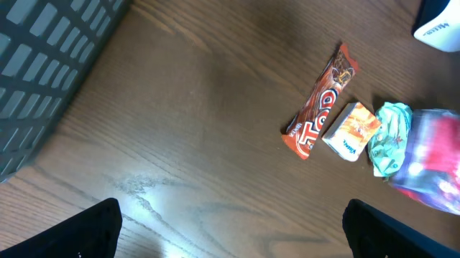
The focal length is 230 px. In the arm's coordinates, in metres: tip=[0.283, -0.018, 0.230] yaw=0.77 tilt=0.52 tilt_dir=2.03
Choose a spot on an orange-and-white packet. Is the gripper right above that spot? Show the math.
Orange-and-white packet: pixel (302, 132)
Spot straight below the gripper: (201, 158)
Error right in the picture ~ 0.141 m
Error up in the picture ~ 0.040 m
Picture right, in the arm's axes = (cos(yaw), sin(yaw)) = (cos(0.77), sin(0.77)) = (0.718, 0.696)
Picture up, in the arm's axes = (-sin(yaw), cos(yaw)) = (-0.696, 0.718)
Move = error right * picture right + error up * picture up = 0.141 * (0.718, 0.696) + 0.040 * (-0.696, 0.718) = (0.073, 0.127) m
Target = tip + move = (0.283, -0.018) + (0.073, 0.127) = (0.356, 0.109) m
Length of the move = sqrt(0.073**2 + 0.127**2) = 0.146 m
Lined up (within 0.02 m)? 0.146 >= 0.02, so no
